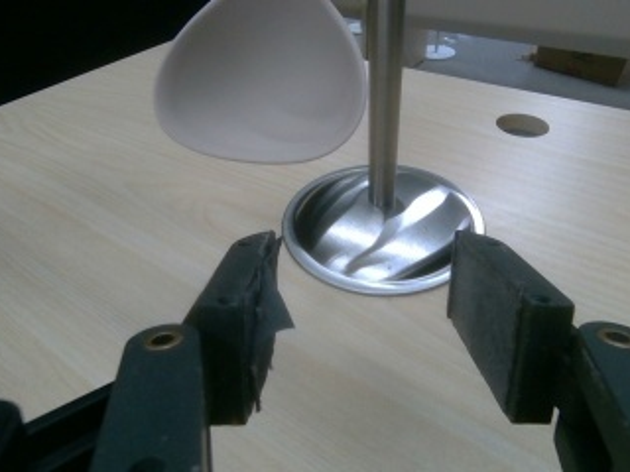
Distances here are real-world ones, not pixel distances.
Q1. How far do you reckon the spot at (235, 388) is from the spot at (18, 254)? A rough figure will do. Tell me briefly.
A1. Roughly 32 centimetres in a straight line.

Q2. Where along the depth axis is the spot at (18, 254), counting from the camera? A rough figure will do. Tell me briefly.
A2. Roughly 32 centimetres from the viewpoint.

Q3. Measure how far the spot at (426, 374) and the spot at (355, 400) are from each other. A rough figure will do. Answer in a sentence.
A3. That's roughly 4 centimetres.

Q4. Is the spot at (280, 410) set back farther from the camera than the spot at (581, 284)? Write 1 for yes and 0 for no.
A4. 0

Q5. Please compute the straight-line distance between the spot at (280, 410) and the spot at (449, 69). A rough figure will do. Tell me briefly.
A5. Somewhere around 204 centimetres.

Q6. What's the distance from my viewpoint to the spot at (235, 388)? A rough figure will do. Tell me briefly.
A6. 7 centimetres or so.

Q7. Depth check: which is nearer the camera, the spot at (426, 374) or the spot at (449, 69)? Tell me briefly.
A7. Closer: the spot at (426, 374)

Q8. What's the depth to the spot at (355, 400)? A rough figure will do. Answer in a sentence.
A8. I'd say 22 centimetres.

